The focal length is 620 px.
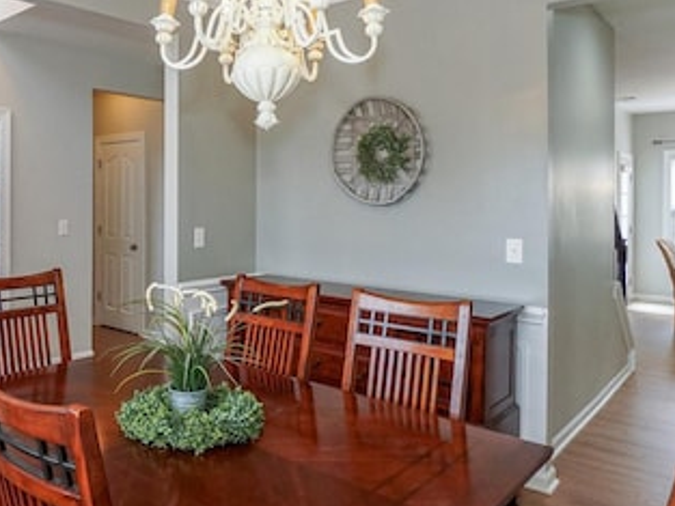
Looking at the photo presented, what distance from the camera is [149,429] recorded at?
58.7 inches

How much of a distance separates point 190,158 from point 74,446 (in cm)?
289

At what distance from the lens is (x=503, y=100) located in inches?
129

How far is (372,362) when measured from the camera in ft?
7.12

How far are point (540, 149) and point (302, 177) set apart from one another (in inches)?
53.0

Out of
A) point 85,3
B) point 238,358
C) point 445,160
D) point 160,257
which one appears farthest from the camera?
point 160,257

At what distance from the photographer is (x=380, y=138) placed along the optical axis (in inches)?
140

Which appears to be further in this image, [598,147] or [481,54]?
[598,147]

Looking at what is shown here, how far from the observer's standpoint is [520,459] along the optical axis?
1.66 m

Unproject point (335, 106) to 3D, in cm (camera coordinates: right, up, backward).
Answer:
(-3, 88, -373)

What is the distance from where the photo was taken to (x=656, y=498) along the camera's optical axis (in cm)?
330

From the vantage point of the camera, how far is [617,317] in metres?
5.14

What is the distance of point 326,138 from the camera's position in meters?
3.77

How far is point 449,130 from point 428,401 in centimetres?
177

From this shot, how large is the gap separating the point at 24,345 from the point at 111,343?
3.40 meters

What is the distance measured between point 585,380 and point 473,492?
3.00m

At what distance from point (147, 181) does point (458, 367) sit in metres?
4.38

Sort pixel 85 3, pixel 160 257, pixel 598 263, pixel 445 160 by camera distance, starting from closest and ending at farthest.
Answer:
pixel 85 3
pixel 445 160
pixel 598 263
pixel 160 257

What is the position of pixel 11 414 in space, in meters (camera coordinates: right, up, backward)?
(-0.52, -0.26, -0.93)

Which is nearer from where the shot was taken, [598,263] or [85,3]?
[85,3]

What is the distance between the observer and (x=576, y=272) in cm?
392

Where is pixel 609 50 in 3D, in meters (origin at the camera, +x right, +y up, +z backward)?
(1.85, 1.44, -4.78)
